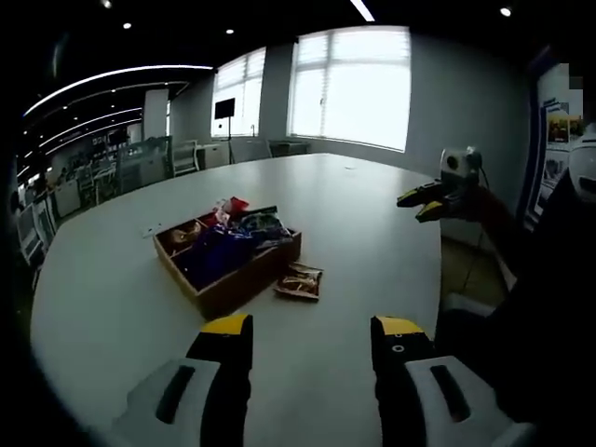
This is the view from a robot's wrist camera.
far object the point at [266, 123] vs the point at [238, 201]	The point at [266, 123].
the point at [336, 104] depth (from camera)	2187 mm.
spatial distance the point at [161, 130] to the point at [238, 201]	5352 mm.
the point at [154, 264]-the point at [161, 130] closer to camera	The point at [154, 264].
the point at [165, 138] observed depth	912 mm.
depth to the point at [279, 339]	196 mm.
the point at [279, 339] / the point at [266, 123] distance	3259 mm.
